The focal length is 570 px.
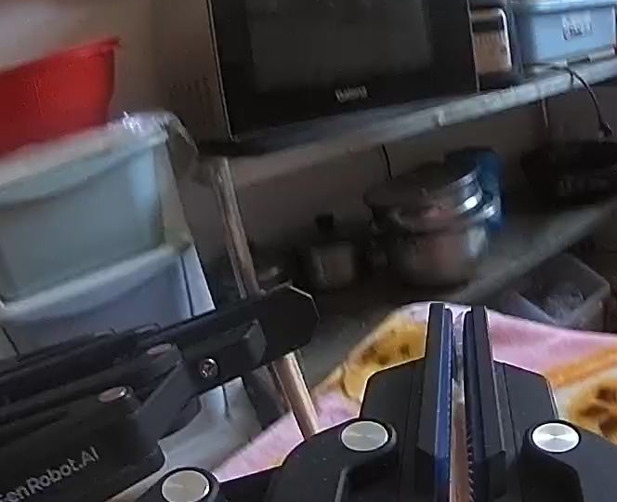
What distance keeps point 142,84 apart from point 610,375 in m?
0.933

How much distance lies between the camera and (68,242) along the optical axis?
2.353 feet

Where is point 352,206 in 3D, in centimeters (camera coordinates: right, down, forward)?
(10.1, -10.1, 130.7)

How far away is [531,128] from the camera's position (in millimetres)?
1590

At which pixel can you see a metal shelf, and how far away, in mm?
[425, 121], 912 mm

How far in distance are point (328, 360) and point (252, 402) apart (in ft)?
0.504

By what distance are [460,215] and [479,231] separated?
5.9 centimetres

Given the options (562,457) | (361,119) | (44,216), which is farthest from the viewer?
(361,119)

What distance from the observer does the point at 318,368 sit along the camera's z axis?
91.5 cm

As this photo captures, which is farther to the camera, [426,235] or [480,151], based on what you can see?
[480,151]

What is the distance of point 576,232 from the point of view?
1184 mm

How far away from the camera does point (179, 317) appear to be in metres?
0.840

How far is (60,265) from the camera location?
2.375ft

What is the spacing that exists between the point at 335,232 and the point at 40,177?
2.155 ft

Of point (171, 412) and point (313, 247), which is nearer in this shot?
point (171, 412)

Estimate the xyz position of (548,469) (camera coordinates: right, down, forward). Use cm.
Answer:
(3.2, 3.2, 7.2)

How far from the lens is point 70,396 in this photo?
12.1cm

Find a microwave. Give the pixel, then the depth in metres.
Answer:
[341,33], 0.775 metres

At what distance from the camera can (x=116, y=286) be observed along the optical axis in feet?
2.458
